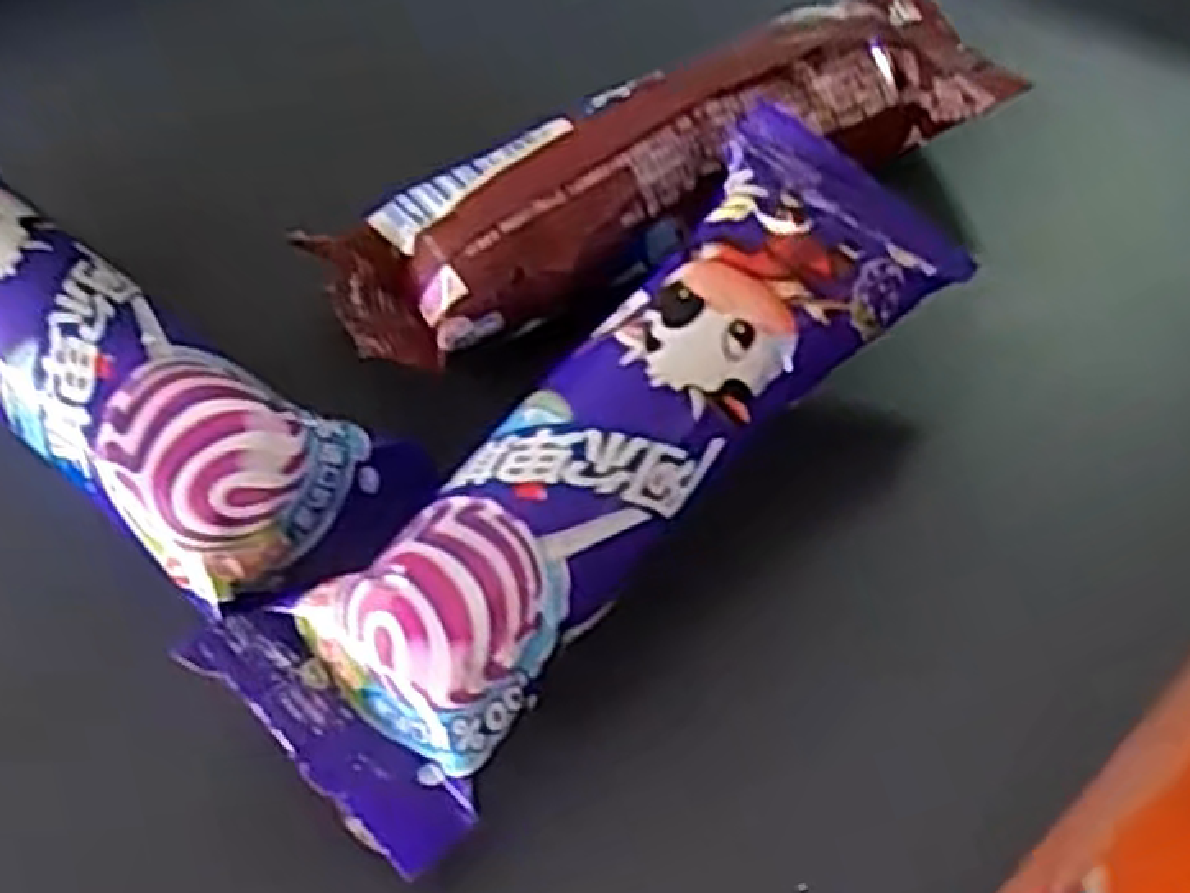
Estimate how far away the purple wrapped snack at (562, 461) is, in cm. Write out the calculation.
Opposite edges: (301, 778), (889, 189)
Real size ≈ 11.2 cm
Apparent size = sqrt((889 - 301)^2 + (778 - 189)^2) = 832 px
Focal length ≈ 1260 px
Distance = focal length * real size / apparent size = 1260 * 11.2 / 832 = 17.0 cm
